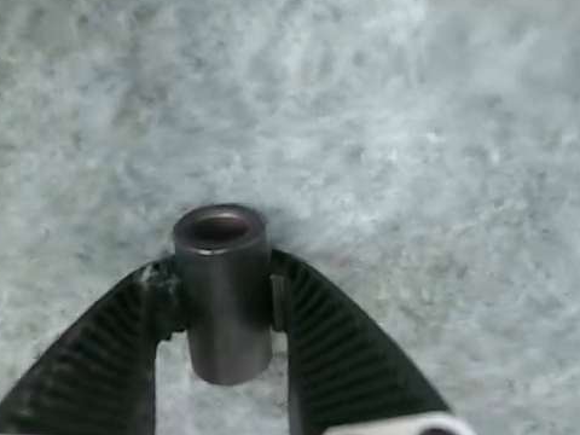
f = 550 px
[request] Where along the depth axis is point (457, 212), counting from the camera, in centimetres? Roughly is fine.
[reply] 12
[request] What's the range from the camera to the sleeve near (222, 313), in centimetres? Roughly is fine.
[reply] 11
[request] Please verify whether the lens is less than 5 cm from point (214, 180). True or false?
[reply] false
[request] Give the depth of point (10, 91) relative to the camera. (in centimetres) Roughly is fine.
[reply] 9
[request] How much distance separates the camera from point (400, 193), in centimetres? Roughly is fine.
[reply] 11
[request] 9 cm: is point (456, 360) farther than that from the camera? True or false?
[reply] true
